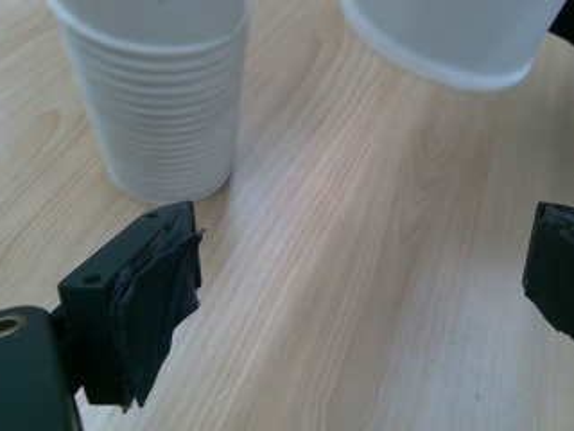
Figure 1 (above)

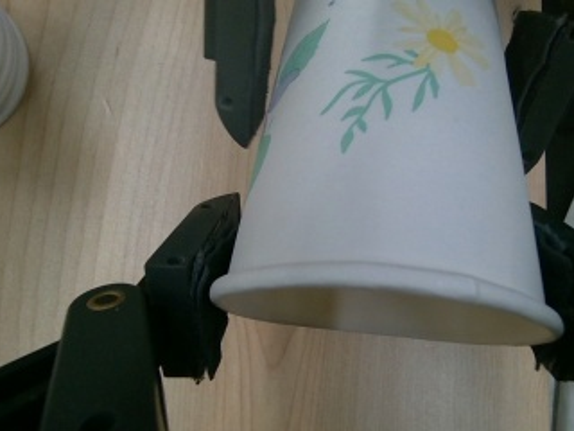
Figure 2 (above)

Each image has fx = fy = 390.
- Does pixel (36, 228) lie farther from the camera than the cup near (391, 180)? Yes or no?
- Yes
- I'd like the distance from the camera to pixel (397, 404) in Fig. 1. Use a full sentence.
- Looking through the camera, pixel (397, 404) in Fig. 1 is about 18.7 cm away.
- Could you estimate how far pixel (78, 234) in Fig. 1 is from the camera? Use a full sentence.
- From the lens, pixel (78, 234) in Fig. 1 is about 20.6 cm away.
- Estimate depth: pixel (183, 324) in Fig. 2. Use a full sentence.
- The depth of pixel (183, 324) in Fig. 2 is 7.6 cm.
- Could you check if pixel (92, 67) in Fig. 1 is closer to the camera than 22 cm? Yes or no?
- Yes
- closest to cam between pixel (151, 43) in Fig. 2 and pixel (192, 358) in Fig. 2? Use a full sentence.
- Depth-wise, of pixel (151, 43) in Fig. 2 and pixel (192, 358) in Fig. 2, the nearer is pixel (192, 358) in Fig. 2.
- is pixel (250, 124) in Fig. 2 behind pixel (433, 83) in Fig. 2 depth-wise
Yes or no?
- Yes
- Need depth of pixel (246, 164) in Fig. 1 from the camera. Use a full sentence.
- Looking through the camera, pixel (246, 164) in Fig. 1 is about 24.7 cm away.
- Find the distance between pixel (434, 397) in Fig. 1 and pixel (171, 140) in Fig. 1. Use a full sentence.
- The segment joining pixel (434, 397) in Fig. 1 and pixel (171, 140) in Fig. 1 has a length of 17.9 cm.
